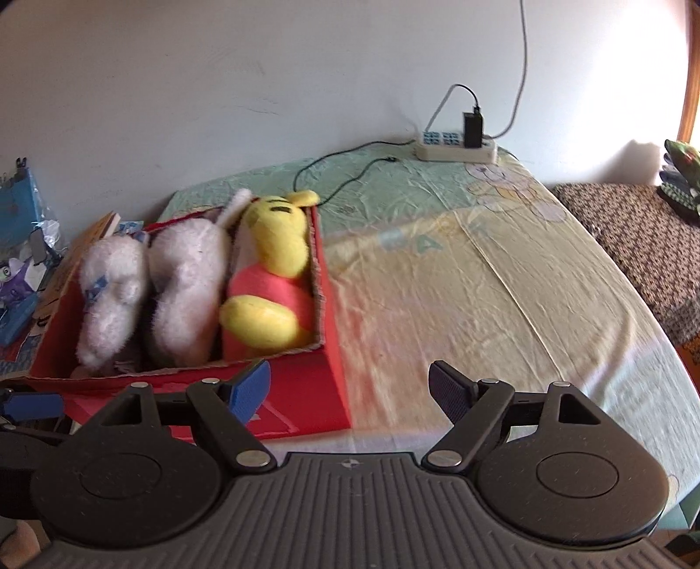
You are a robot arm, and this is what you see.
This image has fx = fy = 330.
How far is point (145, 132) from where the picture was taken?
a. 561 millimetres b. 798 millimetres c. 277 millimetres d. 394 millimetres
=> a.
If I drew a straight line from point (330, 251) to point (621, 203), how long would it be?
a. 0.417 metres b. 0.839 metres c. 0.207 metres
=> b.
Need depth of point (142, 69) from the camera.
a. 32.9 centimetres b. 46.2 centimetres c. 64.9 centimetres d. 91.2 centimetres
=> b.
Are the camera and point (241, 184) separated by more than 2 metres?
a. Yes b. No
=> b.
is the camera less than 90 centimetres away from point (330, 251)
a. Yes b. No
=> a.
